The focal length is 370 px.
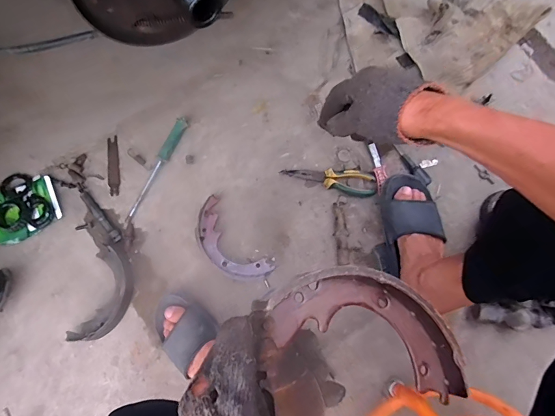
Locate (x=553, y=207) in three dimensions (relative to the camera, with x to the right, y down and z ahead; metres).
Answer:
(0.234, -0.001, 0.334)

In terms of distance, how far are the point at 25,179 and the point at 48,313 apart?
29.5 cm

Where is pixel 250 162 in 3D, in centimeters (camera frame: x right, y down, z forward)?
(-6.0, -9.9, 79.9)

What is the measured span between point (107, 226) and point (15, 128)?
1.039ft

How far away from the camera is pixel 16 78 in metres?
0.75

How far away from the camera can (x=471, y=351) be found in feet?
2.41

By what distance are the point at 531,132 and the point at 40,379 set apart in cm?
87.4

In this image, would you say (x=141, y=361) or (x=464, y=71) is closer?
(x=141, y=361)

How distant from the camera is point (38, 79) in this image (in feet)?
2.48

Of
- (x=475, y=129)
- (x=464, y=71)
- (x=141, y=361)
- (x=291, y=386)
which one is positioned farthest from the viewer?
(x=464, y=71)

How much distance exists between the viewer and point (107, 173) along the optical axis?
783 mm

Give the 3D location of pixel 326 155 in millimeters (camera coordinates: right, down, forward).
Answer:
(106, -116, 810)

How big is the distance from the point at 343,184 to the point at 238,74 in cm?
34.6

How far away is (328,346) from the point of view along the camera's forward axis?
2.372 ft

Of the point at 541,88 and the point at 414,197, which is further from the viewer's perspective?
the point at 541,88

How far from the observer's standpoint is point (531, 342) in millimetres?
756

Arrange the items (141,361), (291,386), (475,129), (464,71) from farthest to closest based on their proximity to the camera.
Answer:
(464,71), (141,361), (475,129), (291,386)

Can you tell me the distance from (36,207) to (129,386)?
1.385 ft

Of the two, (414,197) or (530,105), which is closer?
(414,197)

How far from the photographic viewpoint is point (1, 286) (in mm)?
674

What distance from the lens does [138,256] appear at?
2.457 feet

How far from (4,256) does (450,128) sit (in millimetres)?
851

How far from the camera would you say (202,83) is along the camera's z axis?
0.82m
